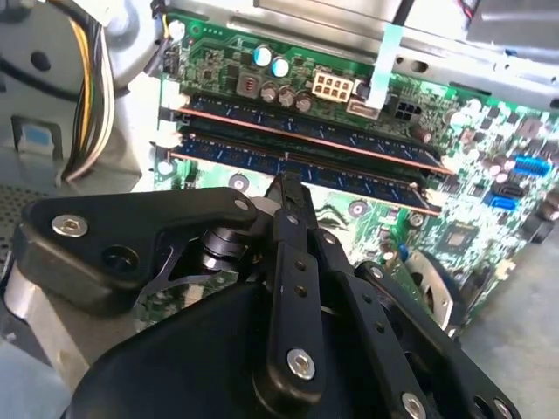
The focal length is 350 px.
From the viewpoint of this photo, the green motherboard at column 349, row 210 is 21.5 centimeters away.
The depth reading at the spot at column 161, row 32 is 17.5 centimeters.
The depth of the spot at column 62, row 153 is 20.4 centimeters.
